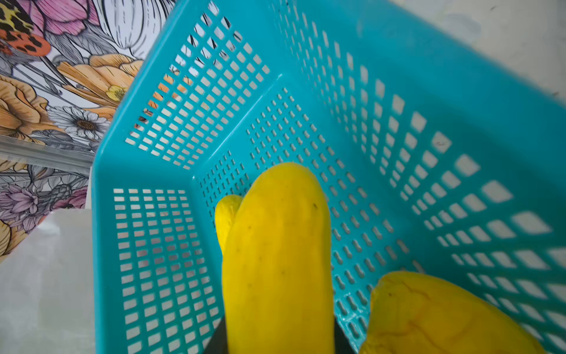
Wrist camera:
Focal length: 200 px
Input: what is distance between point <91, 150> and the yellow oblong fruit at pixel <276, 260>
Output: 30 inches
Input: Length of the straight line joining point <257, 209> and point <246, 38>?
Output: 7 inches
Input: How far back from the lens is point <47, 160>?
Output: 21 inches
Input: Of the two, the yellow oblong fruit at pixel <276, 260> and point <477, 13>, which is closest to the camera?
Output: the yellow oblong fruit at pixel <276, 260>
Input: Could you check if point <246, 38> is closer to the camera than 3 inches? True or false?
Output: false
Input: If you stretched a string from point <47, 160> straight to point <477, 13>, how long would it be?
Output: 34 inches
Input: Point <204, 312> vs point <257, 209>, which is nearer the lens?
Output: point <257, 209>
